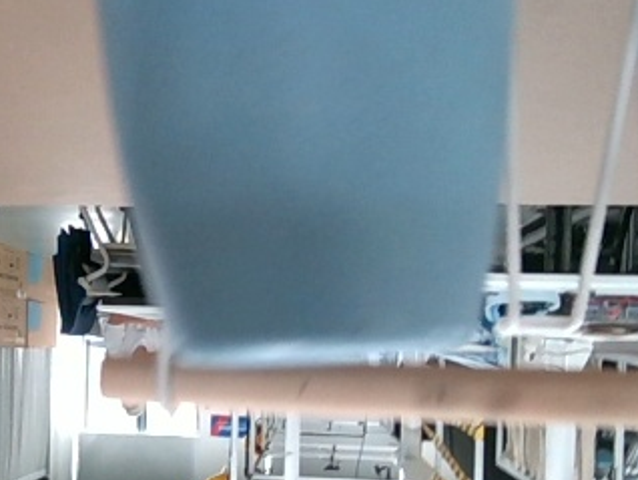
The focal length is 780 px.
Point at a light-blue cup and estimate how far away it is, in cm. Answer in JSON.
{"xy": [307, 19], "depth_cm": 13.8}
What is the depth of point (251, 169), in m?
0.14
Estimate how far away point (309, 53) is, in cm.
13.9
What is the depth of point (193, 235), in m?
0.15
